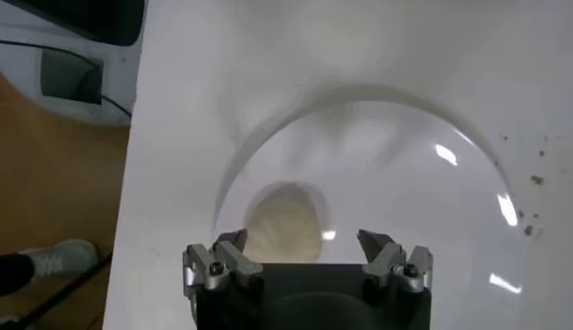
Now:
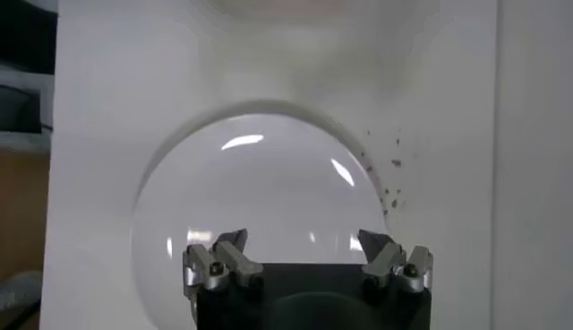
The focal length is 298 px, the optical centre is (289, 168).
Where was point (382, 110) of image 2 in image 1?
[527, 112]
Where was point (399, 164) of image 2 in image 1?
[541, 181]
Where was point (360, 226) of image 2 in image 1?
[484, 253]
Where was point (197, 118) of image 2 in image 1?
[299, 101]
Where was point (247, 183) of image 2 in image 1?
[352, 185]
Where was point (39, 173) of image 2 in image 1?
[92, 144]
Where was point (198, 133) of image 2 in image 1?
[306, 118]
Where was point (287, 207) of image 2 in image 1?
[397, 220]
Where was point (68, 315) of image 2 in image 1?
[134, 313]
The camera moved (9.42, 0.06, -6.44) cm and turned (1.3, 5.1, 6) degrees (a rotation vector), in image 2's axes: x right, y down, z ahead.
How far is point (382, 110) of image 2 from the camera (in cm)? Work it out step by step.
Match in image 1: (527, 112)
Lens distortion: small
Without the rotation = (527, 112) rotated by (-1.3, -5.1, -6) degrees = (479, 101)
Shift in x = 479 - 382 = 97 px
Pixels from centre = 479 - 289 = 190 px
Depth = (focal length * move right - pixels from centre * move ahead) / shift = (298 * 9.42 - 190 * (-6.44)) / 97 = (2807.16 - (-1223.6)) / 97 = 4030.76 / 97 = 41.6 cm
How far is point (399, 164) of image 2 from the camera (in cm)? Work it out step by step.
Match in image 1: (541, 181)
Lens distortion: small
Without the rotation = (541, 181) rotated by (-1.3, -5.1, -6) degrees = (499, 163)
Shift in x = 499 - 399 = 100 px
Pixels from centre = 499 - 289 = 210 px
Depth = (focal length * move right - pixels from centre * move ahead) / shift = (298 * 9.42 - 210 * (-6.44)) / 100 = (2807.16 - (-1352.4)) / 100 = 4159.56 / 100 = 41.6 cm
